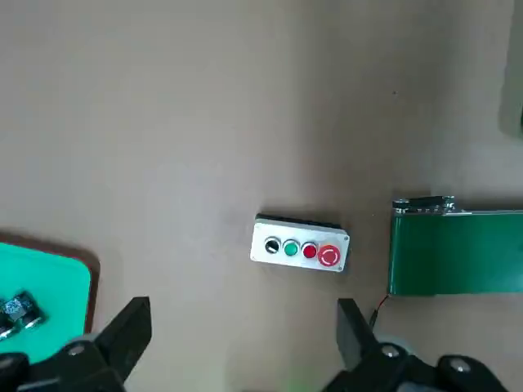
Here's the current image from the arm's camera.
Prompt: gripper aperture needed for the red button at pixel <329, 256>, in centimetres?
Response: 3.8 cm, roughly.

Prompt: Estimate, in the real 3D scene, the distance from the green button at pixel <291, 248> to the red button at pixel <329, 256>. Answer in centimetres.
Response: About 6.7 cm apart.

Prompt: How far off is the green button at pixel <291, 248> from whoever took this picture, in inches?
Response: 21.8 in, roughly.

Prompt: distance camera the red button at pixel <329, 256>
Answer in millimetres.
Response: 544 mm.

